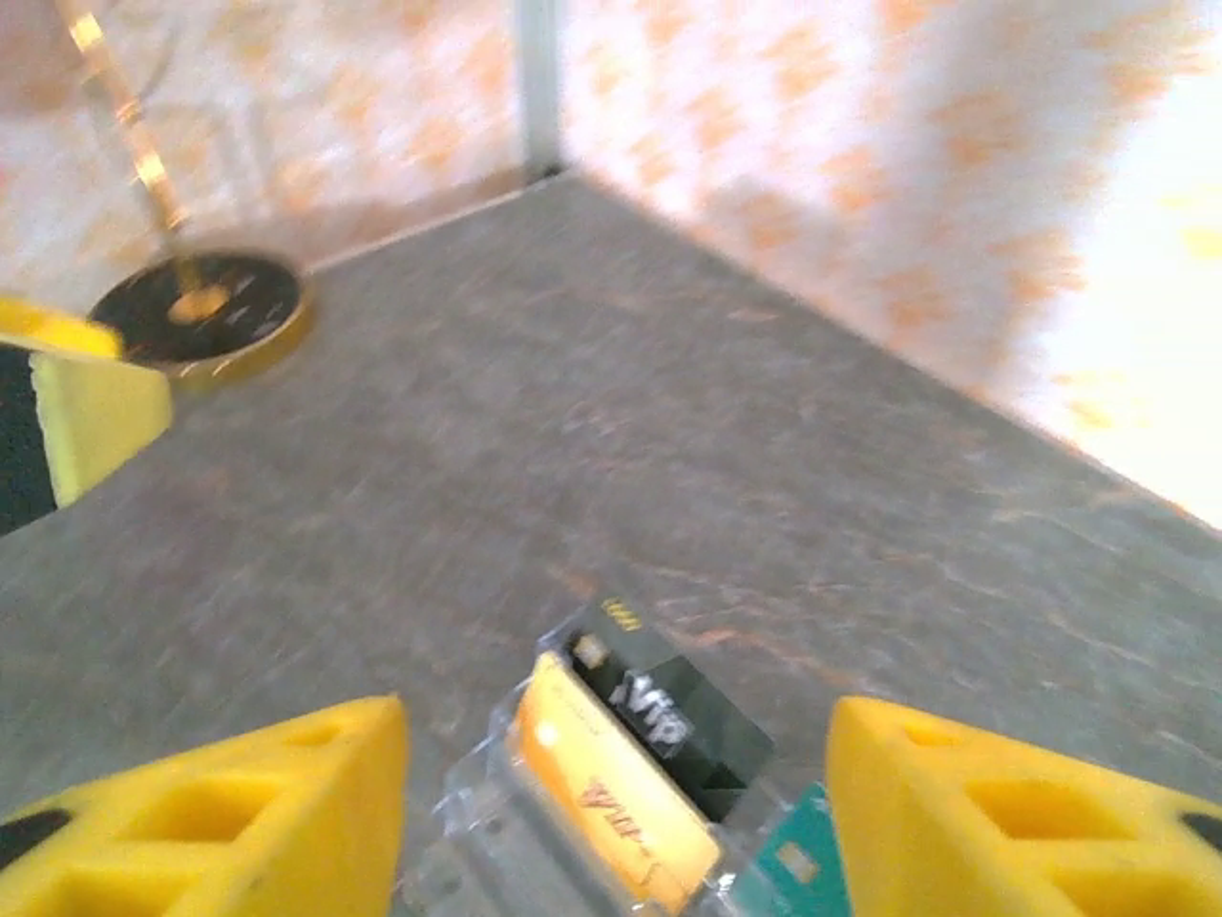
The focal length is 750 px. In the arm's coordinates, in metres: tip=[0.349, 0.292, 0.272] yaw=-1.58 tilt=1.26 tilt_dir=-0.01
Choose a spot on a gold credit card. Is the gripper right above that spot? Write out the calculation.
Gold credit card: pixel (625, 807)
Going straight down, the gripper lands: below the picture
Offset right in the picture ≈ 0.002 m
Offset up in the picture ≈ 0.057 m
Picture right, in the arm's axes = (cos(yaw), sin(yaw)) = (cos(-1.58), sin(-1.58)) = (-0.009, -1.000)
Picture up, in the arm's axes = (-sin(yaw), cos(yaw)) = (1.000, -0.009)
Move = offset right × picture right + offset up × picture up = 0.002 × (-0.009, -1.000) + 0.057 × (1.000, -0.009) = (0.057, -0.003) m
Target = tip + move = (0.349, 0.292) + (0.057, -0.003) = (0.406, 0.289) m
Distance to move = √(0.057² + (-0.003)²) = 0.057 m
Lined up (within 0.02 m)? 0.057 ≥ 0.02, so no
